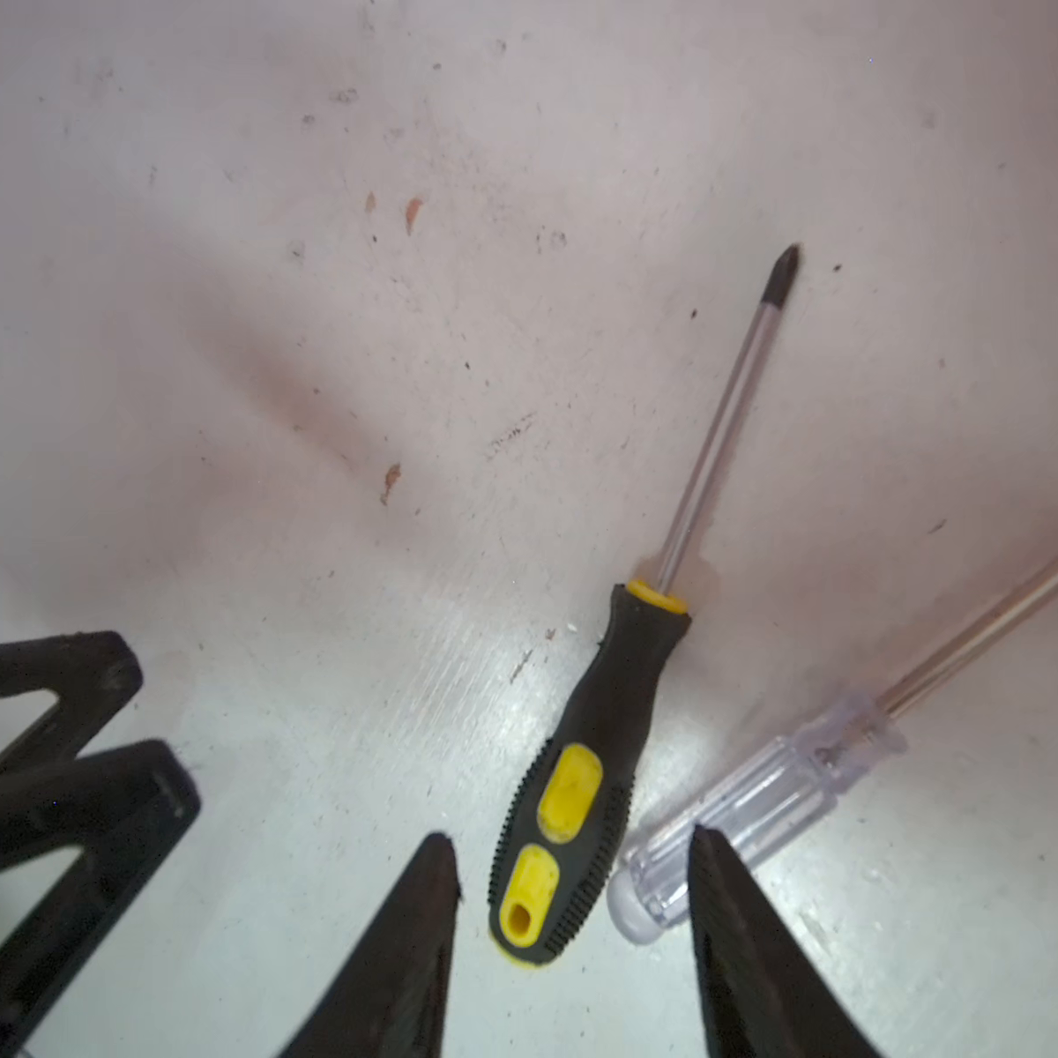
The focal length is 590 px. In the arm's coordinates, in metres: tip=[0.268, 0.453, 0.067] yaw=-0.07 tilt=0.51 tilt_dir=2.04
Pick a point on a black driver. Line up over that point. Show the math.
Black driver: at (621, 677)
Going straight down, the gripper lands at: (599, 774)
Error right in the image ≈ 0.004 m
Error up in the image ≈ 0.018 m
Image right, in the arm's axes = (cos(yaw), sin(yaw)) = (cos(-0.07), sin(-0.07)) = (0.998, -0.070)
Image up, in the arm's axes = (-sin(yaw), cos(yaw)) = (0.070, 0.998)
Move = error right · image right + error up · image up = 0.004 · (0.998, -0.070) + 0.018 · (0.070, 0.998) = (0.005, 0.018) m
Target = tip + move = (0.268, 0.453) + (0.005, 0.018) = (0.273, 0.471) m
Length of the move = √(0.005² + 0.018²) = 0.019 m
Lined up already (within 0.02 m)? 0.019 < 0.02, so yes
